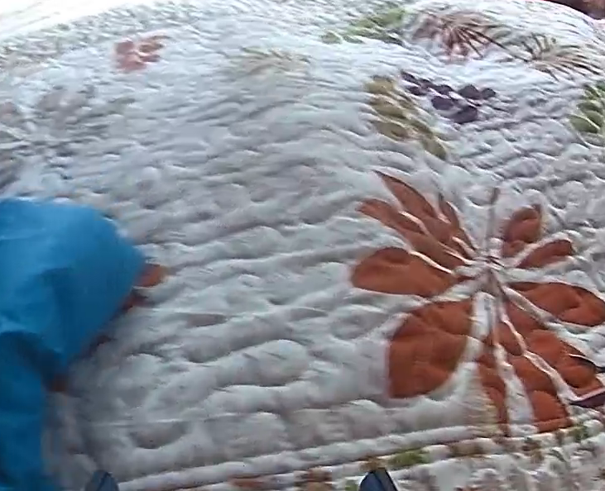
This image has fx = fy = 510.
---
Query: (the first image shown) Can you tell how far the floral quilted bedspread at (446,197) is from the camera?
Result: 29.9 centimetres, roughly.
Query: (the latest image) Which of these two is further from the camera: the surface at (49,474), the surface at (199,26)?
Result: Probably the surface at (199,26).
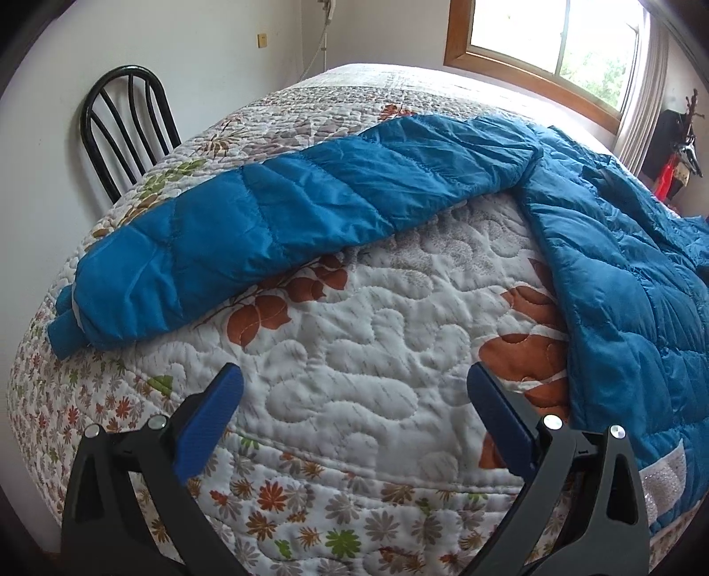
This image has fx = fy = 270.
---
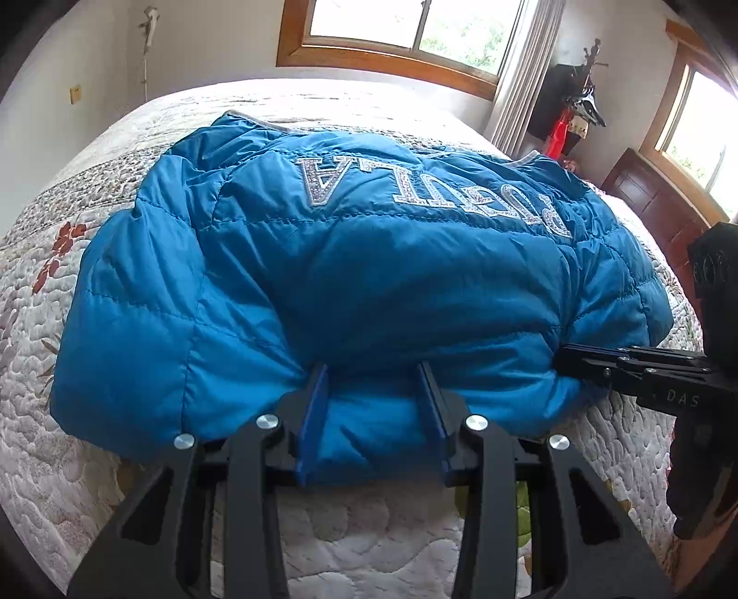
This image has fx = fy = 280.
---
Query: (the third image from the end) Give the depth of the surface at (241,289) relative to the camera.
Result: Approximately 20.3 centimetres.
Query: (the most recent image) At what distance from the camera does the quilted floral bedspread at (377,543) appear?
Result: 9.1 centimetres.
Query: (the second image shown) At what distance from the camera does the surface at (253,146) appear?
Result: Roughly 27.9 centimetres.
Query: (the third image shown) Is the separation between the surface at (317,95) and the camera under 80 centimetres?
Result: yes
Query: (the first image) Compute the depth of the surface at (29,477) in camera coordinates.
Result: It's about 11.6 centimetres away.
